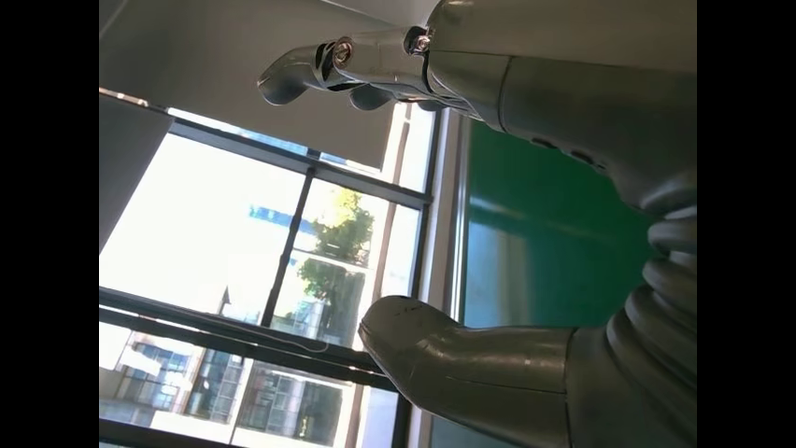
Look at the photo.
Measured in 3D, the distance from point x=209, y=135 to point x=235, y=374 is 1.39 m.
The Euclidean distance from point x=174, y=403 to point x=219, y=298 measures 0.56 m.
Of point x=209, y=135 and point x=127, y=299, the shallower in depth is point x=127, y=299.
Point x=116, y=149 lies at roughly 2.06 m from the camera.
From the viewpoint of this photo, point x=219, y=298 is 2.16 m away.
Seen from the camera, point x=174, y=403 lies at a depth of 1.97 m.
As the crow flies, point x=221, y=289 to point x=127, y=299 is 0.46 m.
